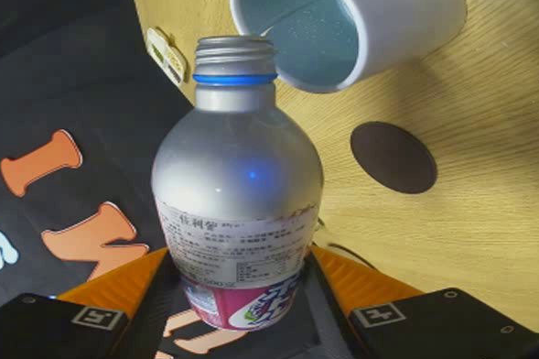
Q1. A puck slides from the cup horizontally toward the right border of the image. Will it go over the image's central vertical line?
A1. No

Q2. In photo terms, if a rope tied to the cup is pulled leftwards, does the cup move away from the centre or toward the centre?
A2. Toward the centre

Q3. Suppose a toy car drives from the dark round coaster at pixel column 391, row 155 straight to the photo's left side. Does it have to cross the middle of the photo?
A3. Yes

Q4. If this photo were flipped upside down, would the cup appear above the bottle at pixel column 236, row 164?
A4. No

